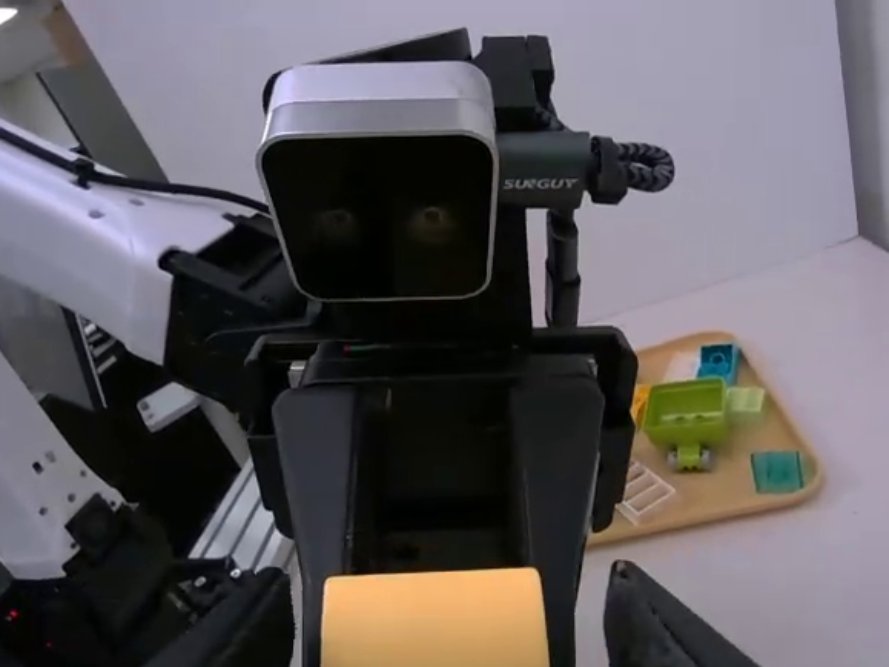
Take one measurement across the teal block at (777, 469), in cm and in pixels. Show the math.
True size ≈ 3.1 cm
Edge pixels: (777, 453), (779, 494)
Size in the image = √((779 − 777)² + (494 − 453)²) = 41 px
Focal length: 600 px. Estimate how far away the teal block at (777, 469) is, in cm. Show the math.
Distance from the camera = focal length × true size / size in the image = 600 × 3.1 / 41 = 45.4 cm
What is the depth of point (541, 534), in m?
0.11
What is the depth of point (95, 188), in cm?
25.1
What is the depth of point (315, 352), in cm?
16.0
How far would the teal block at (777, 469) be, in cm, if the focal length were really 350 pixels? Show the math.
Distance from the camera = focal length × true size / size in the image = 350 × 3.1 / 41 = 26.5 cm
